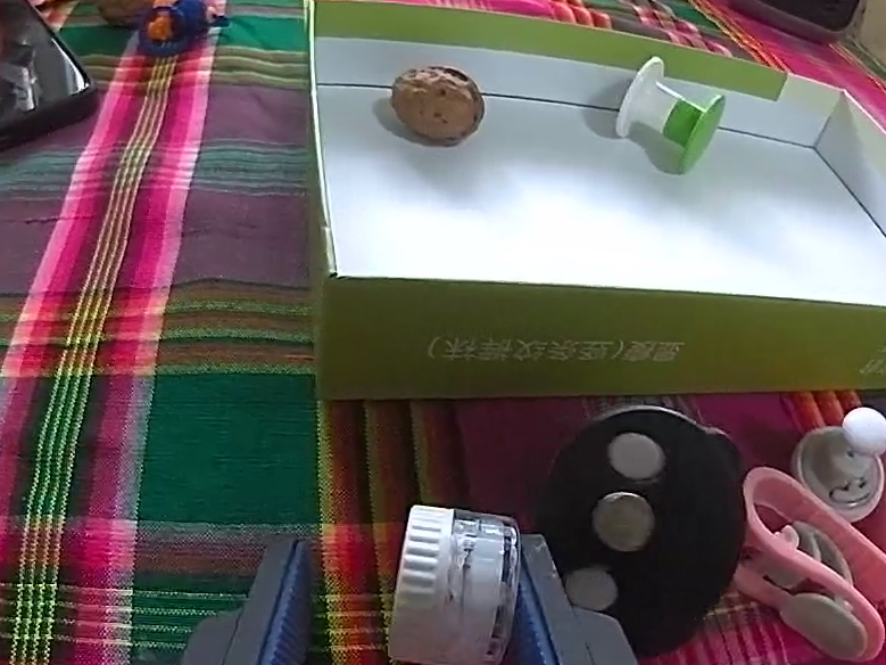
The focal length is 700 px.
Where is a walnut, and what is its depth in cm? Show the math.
Location: (437, 106)
Edges: (390, 105), (485, 105)
Size in pixels = 485 − 390 = 95 px
True size ≈ 3.0 cm
Depth = focal length × true size / size in pixels = 700 × 3.0 / 95 = 22.1 cm
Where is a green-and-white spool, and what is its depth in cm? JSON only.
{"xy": [673, 117], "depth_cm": 22.6}
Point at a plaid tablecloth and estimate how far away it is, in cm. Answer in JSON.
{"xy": [8, 402], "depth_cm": 14.1}
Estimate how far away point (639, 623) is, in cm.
12.1
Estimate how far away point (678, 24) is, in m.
0.36
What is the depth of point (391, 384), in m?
0.15
